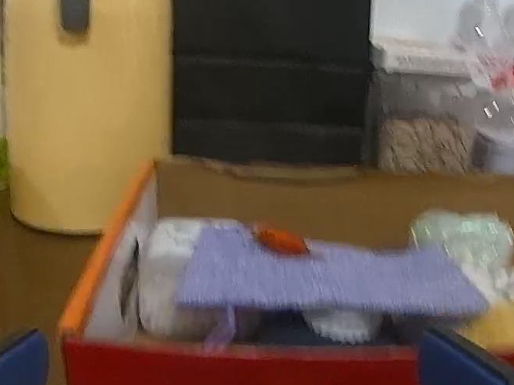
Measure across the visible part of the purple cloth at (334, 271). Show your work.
Actual size ≈ 14.0 cm
Opposite edges: (187, 265), (467, 278)
Size in pixels = √((467 - 187)² + (278 - 265)²) = 280 px
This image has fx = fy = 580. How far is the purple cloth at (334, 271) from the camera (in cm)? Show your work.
Depth = focal length × actual size / size in pixels = 580 × 14.0 / 280 = 29.0 cm
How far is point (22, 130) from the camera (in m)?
0.42
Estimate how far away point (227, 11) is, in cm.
54.1
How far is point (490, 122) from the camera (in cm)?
63.0
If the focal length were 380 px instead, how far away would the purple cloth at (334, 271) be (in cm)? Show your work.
Depth = focal length × actual size / size in pixels = 380 × 14.0 / 280 = 19.0 cm
